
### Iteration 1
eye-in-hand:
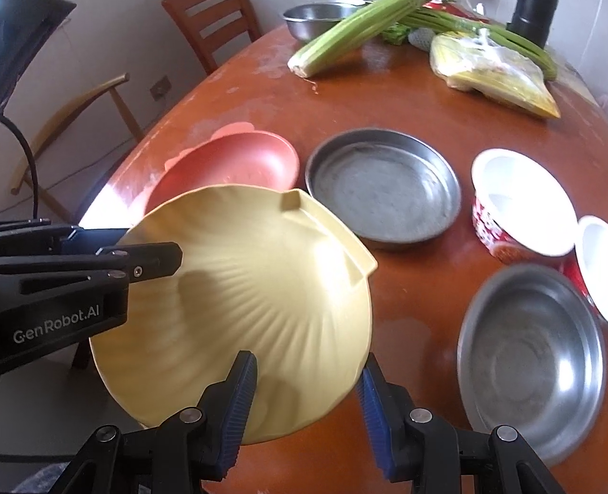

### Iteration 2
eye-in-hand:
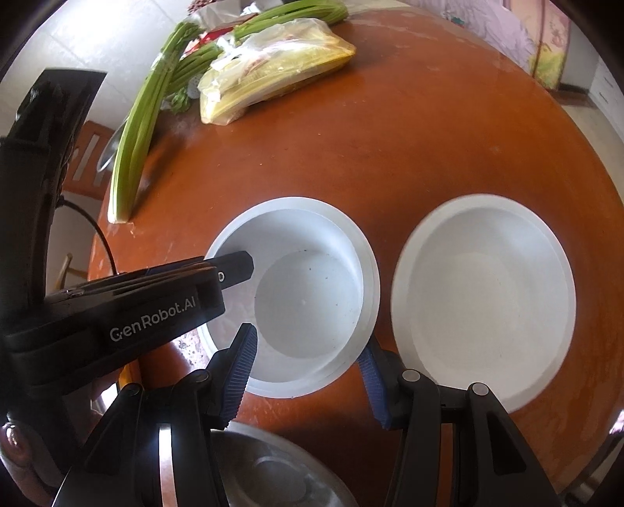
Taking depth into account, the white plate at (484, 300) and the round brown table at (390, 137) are 15 cm apart.
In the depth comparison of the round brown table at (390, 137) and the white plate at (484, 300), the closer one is the white plate.
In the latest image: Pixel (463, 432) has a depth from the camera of 5 cm.
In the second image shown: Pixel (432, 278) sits 13 cm from the camera.
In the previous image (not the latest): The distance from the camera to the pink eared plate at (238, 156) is 29 cm.
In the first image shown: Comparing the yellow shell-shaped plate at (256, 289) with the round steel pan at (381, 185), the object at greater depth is the round steel pan.
